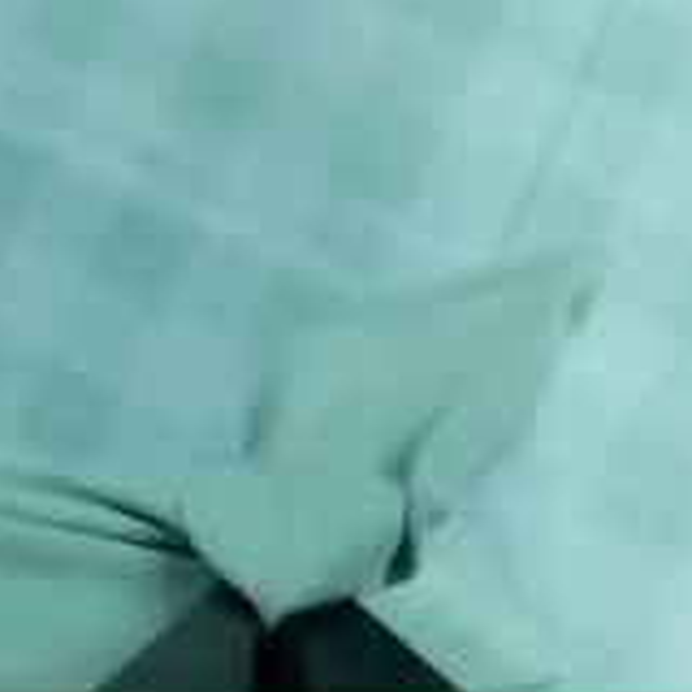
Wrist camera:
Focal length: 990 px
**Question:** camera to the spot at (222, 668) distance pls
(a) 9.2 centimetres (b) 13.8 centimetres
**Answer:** b

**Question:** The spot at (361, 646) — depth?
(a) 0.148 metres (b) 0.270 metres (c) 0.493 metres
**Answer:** a

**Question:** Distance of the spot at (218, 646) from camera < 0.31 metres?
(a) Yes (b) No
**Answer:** a

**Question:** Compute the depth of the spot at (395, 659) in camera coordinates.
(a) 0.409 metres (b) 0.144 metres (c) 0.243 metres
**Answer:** b

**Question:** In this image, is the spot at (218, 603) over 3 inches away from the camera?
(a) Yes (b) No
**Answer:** a

